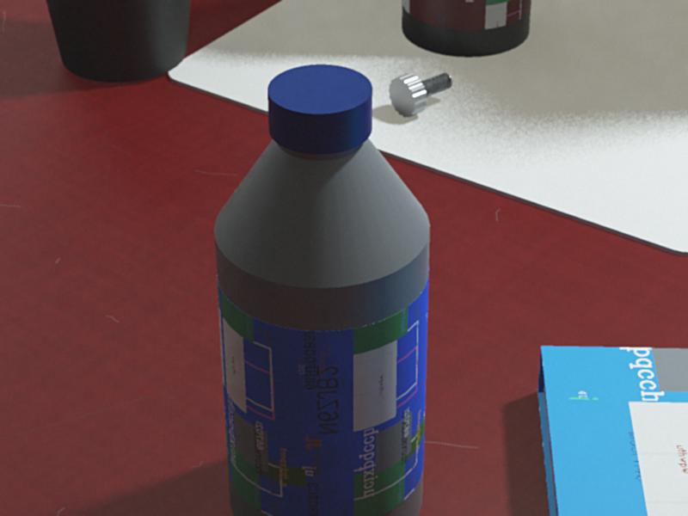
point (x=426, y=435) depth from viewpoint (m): 0.587
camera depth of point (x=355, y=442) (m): 0.509
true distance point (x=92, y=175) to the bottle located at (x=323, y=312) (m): 0.281
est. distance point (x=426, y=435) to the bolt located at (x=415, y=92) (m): 0.223
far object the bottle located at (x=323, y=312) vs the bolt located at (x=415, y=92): bolt
